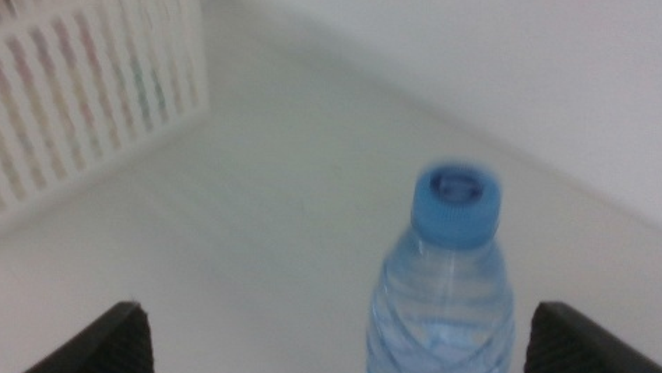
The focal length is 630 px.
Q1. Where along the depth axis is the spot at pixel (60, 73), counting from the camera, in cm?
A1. I'd say 41.2 centimeters.

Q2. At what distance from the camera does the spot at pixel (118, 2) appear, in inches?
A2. 16.3 inches, roughly.

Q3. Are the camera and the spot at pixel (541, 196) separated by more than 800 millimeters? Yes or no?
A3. No.

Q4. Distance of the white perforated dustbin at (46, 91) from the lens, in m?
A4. I'd estimate 0.411 meters.

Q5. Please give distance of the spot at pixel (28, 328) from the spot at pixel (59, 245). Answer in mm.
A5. Straight line: 72 millimeters.

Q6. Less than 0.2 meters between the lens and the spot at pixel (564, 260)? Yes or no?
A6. No.

